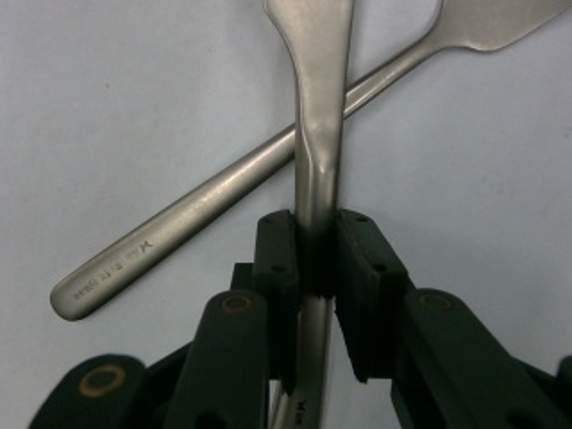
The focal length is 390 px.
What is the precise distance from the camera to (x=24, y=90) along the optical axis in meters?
0.10

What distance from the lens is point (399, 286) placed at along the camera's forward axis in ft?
0.23

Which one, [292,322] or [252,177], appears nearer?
[292,322]

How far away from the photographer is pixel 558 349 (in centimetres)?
11.2

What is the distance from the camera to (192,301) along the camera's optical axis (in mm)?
113

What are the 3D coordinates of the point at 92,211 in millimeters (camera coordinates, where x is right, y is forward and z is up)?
(-55, 109, 1)

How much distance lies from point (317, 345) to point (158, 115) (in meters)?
0.07

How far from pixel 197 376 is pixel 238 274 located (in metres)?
0.03

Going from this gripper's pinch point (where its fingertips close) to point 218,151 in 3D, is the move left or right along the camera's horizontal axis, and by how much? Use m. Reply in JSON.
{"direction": "left", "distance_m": 0.026}

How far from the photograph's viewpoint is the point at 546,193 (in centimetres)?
10.4

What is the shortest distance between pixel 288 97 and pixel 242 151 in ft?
0.06

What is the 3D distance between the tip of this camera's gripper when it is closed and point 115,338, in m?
0.07

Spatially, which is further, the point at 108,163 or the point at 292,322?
the point at 108,163

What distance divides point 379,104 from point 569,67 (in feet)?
0.16

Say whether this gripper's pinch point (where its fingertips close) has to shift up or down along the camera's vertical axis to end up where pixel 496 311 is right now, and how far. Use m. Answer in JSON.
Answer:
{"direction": "down", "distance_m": 0.020}

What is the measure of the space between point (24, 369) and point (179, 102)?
9.7 centimetres

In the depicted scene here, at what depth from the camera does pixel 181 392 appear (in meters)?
0.05

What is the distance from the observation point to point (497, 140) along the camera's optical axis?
0.10 meters

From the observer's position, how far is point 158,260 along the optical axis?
111 millimetres

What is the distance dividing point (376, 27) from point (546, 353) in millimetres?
103

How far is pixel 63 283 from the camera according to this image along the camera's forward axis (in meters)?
0.11

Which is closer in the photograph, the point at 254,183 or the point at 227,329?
the point at 227,329

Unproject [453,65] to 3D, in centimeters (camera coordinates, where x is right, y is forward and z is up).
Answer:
(4.2, 9.8, 3.8)

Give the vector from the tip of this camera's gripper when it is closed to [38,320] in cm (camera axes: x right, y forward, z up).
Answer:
(-8.3, 0.3, -2.5)

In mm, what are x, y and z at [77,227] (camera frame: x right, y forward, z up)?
(-60, 110, -4)
